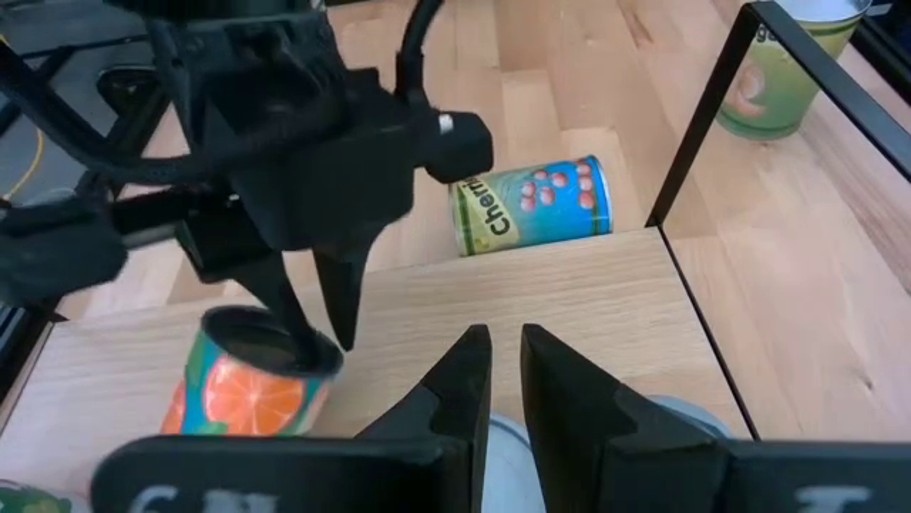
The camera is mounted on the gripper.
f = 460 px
The can @ (533,205) is to the right of the end effector, true? Write 1 for yes and 0 for no.
Answer:
1
